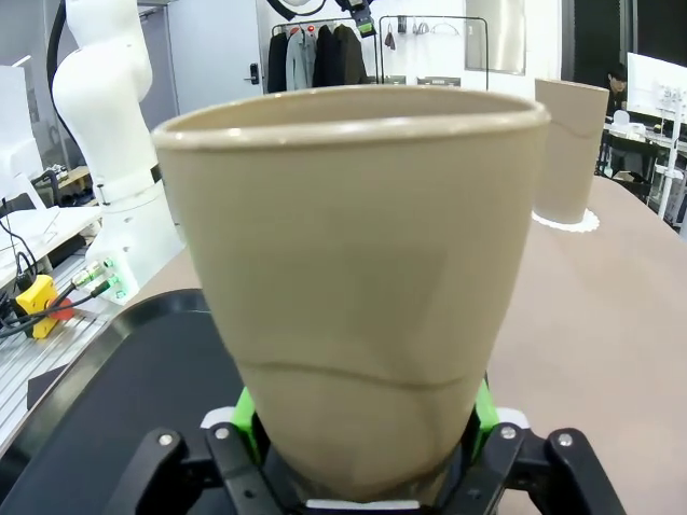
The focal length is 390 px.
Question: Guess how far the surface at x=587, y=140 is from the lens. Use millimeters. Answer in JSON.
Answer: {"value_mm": 333}

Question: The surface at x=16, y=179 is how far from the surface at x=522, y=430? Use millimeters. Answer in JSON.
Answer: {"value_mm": 1079}

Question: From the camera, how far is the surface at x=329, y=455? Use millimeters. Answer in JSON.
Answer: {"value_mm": 88}

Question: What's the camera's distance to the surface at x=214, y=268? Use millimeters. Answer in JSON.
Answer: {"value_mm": 65}

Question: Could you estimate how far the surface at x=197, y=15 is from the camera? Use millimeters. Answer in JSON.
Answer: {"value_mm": 3201}

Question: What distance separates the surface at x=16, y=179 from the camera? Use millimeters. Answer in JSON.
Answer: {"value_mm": 696}

